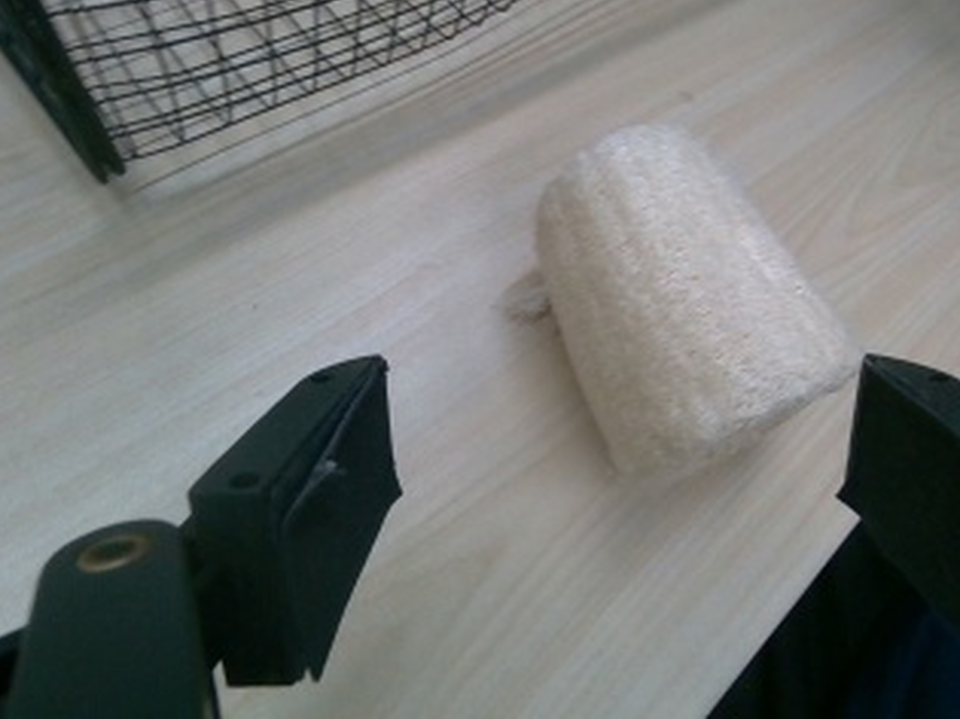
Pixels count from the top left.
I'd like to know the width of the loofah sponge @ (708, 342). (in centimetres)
about 5.8 cm
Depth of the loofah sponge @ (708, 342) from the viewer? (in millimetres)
about 143 mm
